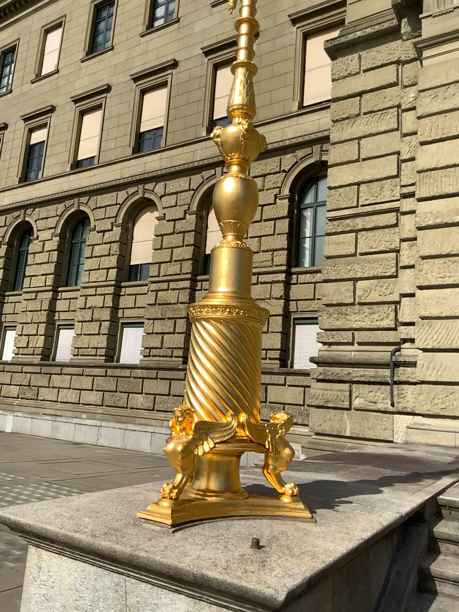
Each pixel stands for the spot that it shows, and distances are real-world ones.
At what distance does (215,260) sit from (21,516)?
4.85ft

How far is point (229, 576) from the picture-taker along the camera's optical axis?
1617mm

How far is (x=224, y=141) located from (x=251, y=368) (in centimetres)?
124

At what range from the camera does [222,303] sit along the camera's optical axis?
8.22 feet

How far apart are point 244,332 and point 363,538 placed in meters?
1.04

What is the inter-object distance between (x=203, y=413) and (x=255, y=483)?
489 millimetres

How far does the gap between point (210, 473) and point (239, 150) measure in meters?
1.66

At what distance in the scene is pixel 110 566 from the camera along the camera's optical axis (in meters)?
1.95

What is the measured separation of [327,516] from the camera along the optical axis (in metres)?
2.42

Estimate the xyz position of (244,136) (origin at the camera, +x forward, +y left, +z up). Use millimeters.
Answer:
(2746, -82, 881)

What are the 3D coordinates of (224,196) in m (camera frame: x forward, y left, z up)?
(2.68, 0.02, 0.55)

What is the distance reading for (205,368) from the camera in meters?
2.41

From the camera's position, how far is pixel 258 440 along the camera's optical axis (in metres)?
2.44

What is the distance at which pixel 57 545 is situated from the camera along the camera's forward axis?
2070mm

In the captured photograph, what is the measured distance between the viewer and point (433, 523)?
3.33m

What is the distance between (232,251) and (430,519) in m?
2.28

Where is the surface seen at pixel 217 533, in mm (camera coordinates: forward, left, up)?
(2002, 44, -920)

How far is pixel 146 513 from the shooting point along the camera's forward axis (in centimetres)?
213
